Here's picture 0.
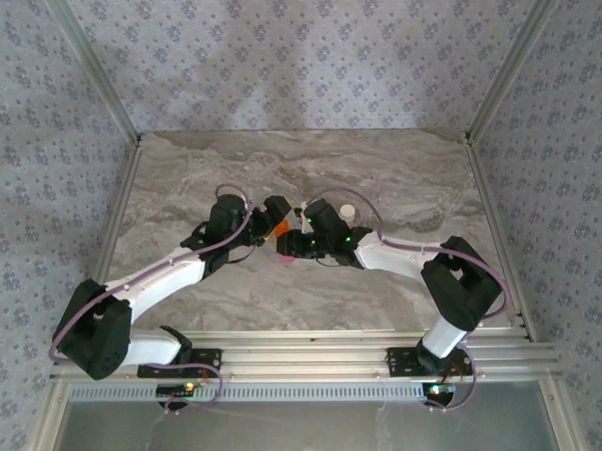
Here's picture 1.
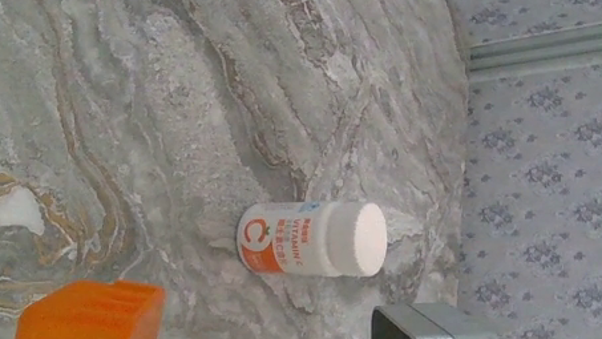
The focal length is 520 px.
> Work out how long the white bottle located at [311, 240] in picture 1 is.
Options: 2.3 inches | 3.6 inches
3.6 inches
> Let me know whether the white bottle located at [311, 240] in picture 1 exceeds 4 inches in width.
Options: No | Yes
No
